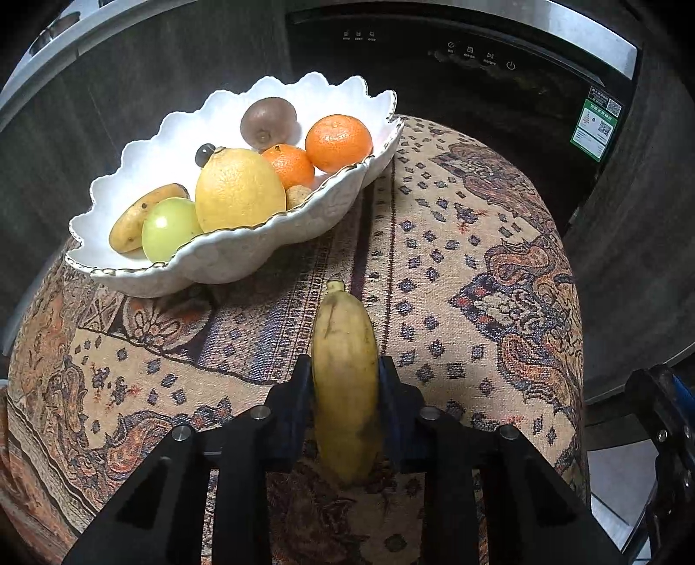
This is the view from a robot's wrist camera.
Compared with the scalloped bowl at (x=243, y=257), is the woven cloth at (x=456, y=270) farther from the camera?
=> yes
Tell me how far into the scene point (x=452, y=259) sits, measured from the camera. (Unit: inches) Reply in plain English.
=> The estimated depth of point (x=452, y=259) from the camera is 6.3 in.
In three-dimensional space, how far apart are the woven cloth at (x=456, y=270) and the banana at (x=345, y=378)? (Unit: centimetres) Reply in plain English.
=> distance from the woven cloth at (x=456, y=270) to the banana at (x=345, y=378) is roughly 10.1 cm
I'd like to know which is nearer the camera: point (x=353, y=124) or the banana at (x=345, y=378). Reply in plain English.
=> In the comparison between point (x=353, y=124) and the banana at (x=345, y=378), the closer to the camera is the banana at (x=345, y=378).
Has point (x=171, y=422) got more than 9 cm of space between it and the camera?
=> yes
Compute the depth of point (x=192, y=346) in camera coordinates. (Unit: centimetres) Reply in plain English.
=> From where the picture was taken, point (x=192, y=346) is about 14.2 cm away.
